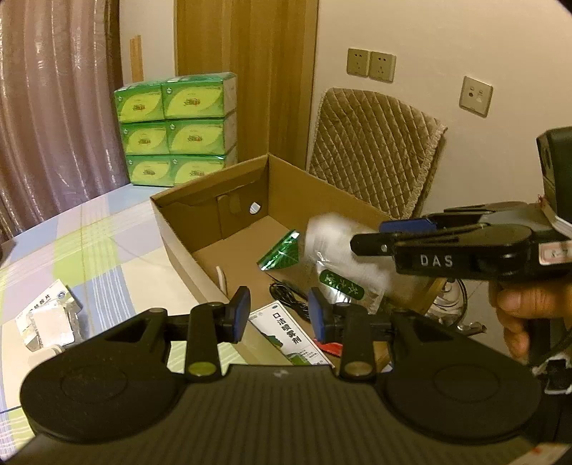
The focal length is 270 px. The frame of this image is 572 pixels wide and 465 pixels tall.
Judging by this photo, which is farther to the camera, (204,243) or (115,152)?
(115,152)

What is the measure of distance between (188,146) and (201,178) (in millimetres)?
199

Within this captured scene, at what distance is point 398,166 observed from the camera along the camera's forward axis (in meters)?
0.680

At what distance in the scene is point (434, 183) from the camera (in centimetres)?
68.8

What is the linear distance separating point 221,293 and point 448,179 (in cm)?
71.2

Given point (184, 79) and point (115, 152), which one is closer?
point (184, 79)

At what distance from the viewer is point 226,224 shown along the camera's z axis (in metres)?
0.446

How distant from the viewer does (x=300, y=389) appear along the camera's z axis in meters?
0.054

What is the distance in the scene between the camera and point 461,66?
47.4 cm

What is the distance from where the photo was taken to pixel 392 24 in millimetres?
550

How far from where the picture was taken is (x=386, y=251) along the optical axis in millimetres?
186

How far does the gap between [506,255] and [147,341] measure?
6.34 inches

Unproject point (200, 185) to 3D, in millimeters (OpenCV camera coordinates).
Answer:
(-117, -62, 372)

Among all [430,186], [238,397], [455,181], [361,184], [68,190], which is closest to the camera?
[238,397]

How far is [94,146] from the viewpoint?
3.650ft

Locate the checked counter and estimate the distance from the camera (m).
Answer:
[107,250], 0.420 m

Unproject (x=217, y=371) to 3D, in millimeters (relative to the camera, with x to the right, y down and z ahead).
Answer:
(-16, 37, 60)

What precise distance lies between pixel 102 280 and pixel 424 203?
2.775 feet
